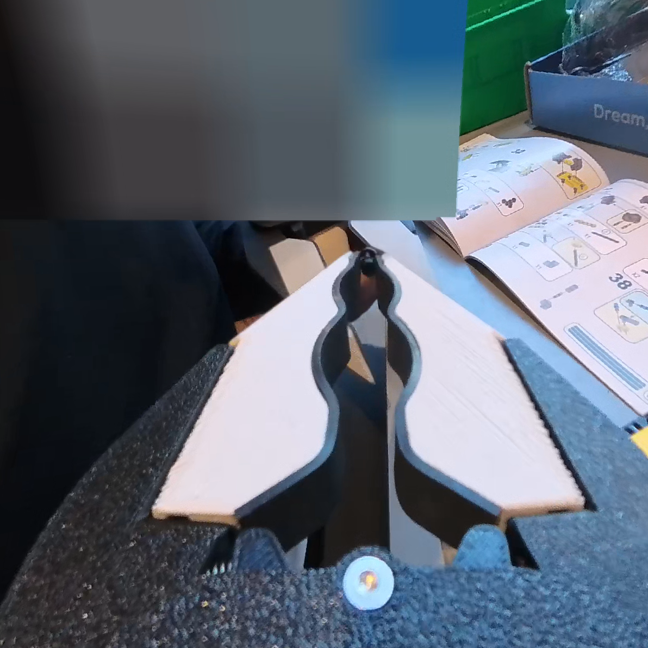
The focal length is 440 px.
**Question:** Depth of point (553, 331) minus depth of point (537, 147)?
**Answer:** Around -0.107m

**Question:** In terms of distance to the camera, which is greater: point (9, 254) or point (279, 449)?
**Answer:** Point (9, 254)

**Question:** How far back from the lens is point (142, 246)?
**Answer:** Around 0.271m

